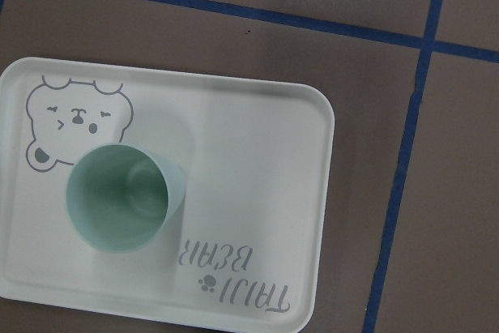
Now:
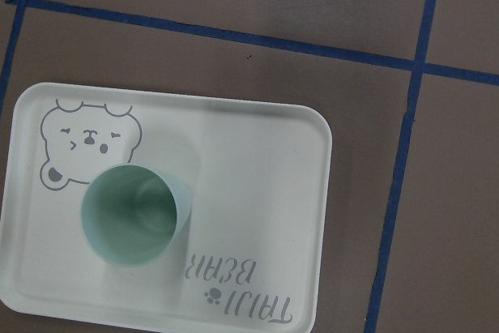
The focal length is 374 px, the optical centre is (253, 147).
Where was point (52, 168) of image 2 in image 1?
[38, 149]
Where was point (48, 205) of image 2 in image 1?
[34, 187]
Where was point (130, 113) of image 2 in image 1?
[120, 90]
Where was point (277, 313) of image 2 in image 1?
[274, 302]
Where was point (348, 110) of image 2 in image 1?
[352, 90]
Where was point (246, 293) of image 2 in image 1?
[242, 281]
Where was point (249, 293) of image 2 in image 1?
[245, 281]
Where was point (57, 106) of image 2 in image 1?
[43, 83]
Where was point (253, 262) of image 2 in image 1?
[250, 249]
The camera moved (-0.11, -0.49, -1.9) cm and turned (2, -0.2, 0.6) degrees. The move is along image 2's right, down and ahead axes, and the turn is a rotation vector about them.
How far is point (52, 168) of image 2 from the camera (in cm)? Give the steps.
Match in image 1: (38, 149)
Lens distortion: small
With the camera's turn undone = (38, 149) rotated by (-2, 0.2, -0.6) degrees = (40, 164)
Shift in x = 40 - 52 = -12 px
Pixels from centre = 40 - 253 = -213 px
Depth = (focal length * move right - pixels from centre * move ahead) / shift = (374 * (-0.11) - (-213) * (-1.9)) / (-12) = (-41.14 - 404.7) / (-12) = -445.84 / (-12) = 37.2 cm
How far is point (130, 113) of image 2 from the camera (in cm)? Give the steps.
Match in image 1: (120, 90)
Lens distortion: small
With the camera's turn undone = (120, 90) rotated by (-2, 0.2, -0.6) degrees = (122, 105)
Shift in x = 122 - 130 = -8 px, too small to triangulate
Depth by eye ~ 36.6 cm
